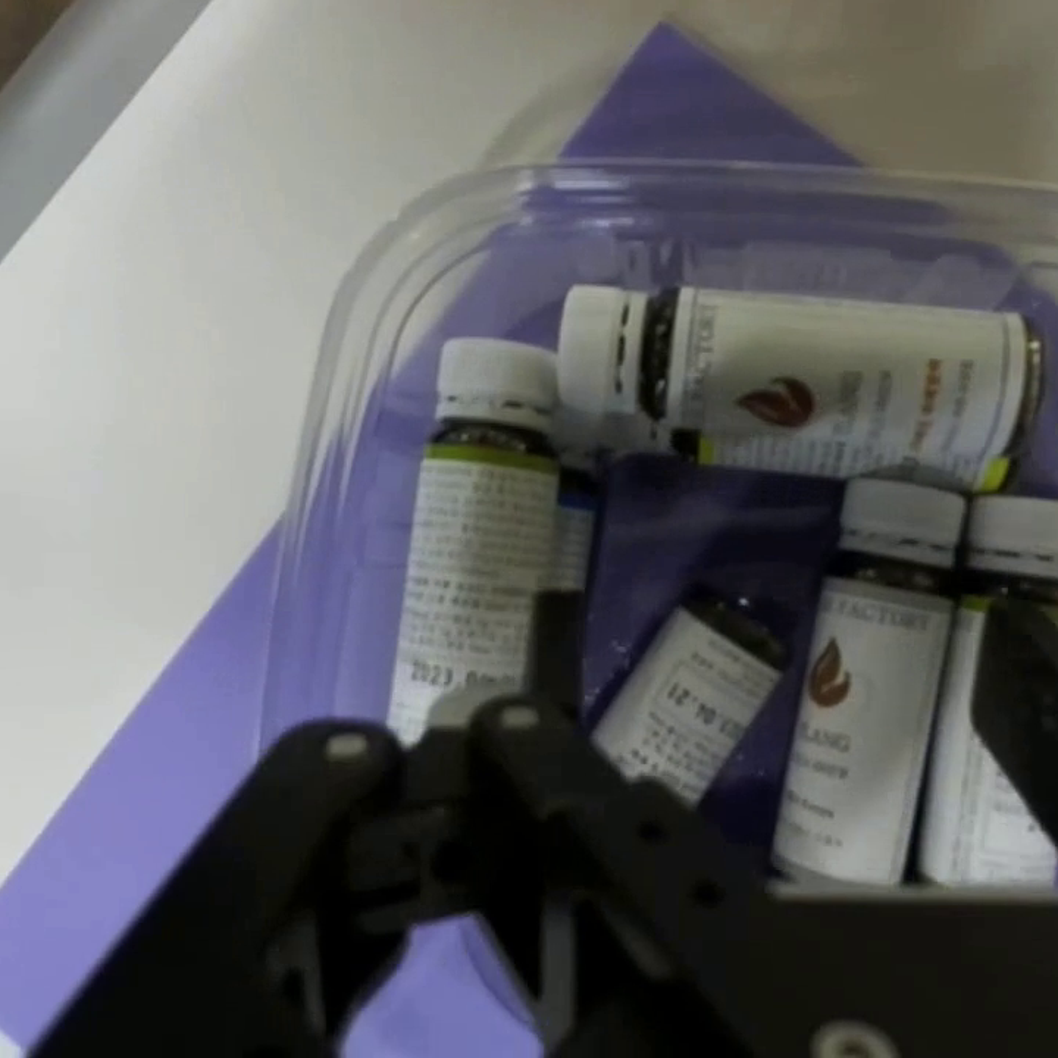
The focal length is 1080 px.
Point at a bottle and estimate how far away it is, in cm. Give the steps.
Pixel: (882, 622)
Edge pixels: (808, 673), (938, 697)
Span in the image = sqrt((938 - 808)**2 + (697 - 673)**2) = 132 px
Physical span ~ 2.3 cm
Depth = focal length * physical span / span in the image = 1080 * 2.3 / 132 = 18.8 cm
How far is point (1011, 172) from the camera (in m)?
0.22
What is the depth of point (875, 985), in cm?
7.9
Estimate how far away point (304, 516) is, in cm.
23.3
